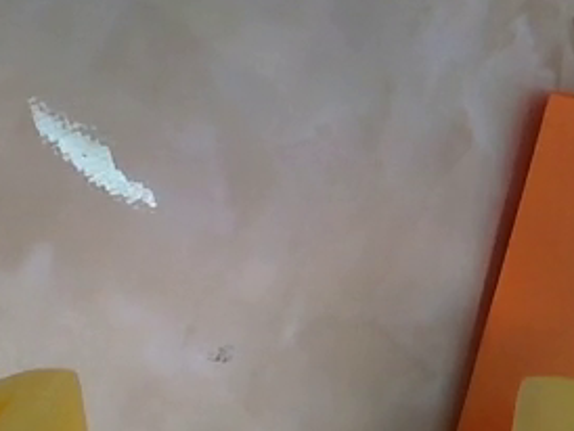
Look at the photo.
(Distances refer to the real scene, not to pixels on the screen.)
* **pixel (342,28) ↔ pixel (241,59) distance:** 2.4 cm
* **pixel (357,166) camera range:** 17.0 cm
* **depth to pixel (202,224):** 15.0 cm
